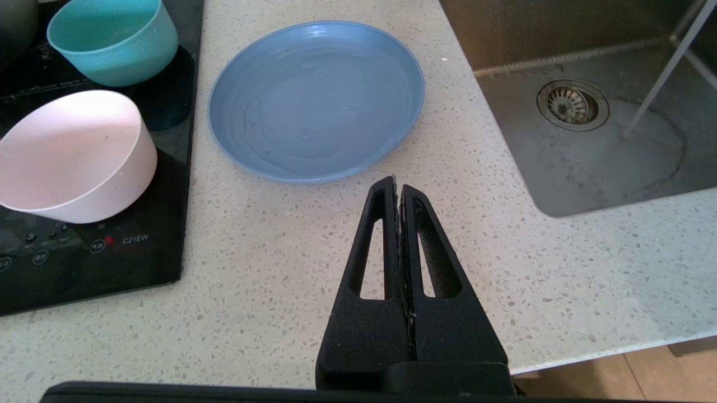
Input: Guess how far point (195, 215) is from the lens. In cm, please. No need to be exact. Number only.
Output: 31
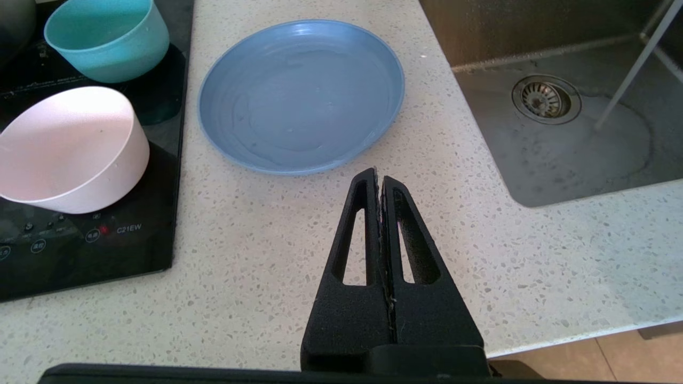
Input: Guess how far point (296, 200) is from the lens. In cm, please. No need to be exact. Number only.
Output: 30
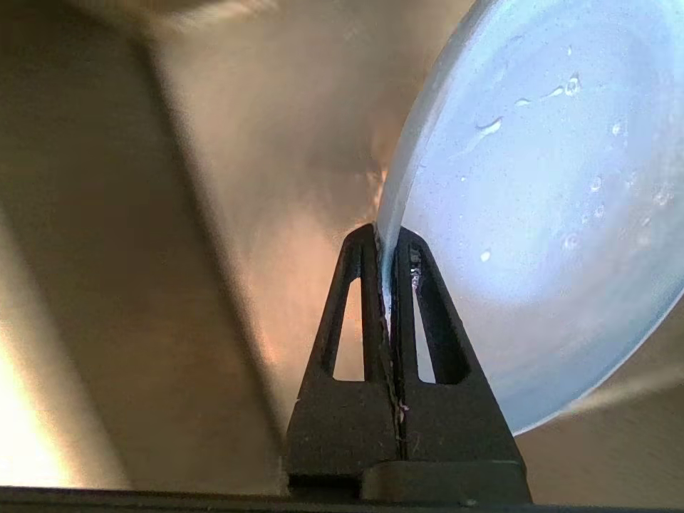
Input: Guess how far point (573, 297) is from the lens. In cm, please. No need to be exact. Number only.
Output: 21
